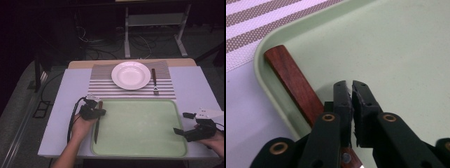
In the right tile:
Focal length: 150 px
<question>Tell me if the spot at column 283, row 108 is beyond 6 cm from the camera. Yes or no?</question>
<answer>Yes</answer>
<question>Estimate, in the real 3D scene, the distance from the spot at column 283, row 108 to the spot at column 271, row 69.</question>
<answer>Roughly 3.3 cm</answer>
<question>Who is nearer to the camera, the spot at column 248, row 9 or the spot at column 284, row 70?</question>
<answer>The spot at column 284, row 70</answer>
